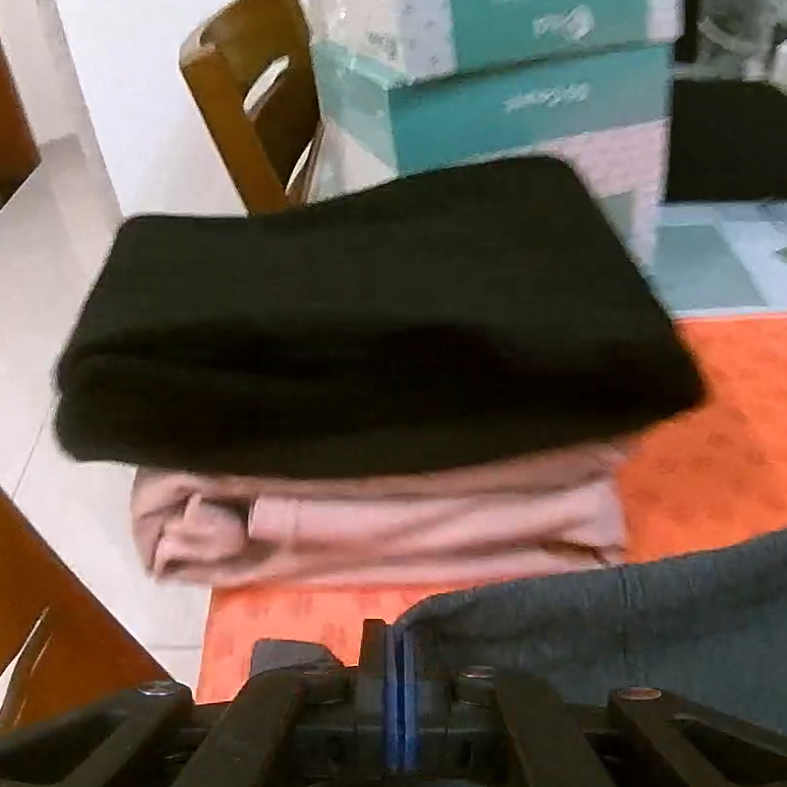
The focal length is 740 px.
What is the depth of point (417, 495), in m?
0.271
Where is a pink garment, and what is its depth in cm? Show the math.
Pixel: (540, 514)
Endpoints: (134, 534), (621, 508)
Size in pixels = √((621 - 134)² + (534 - 508)²) = 488 px
Actual size ≈ 18.9 cm
Depth = focal length · actual size / size in pixels = 740 · 18.9 / 488 = 28.7 cm
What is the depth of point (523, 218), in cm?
28.5
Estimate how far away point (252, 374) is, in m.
0.235
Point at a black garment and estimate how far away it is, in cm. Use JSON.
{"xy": [468, 314], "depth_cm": 22.9}
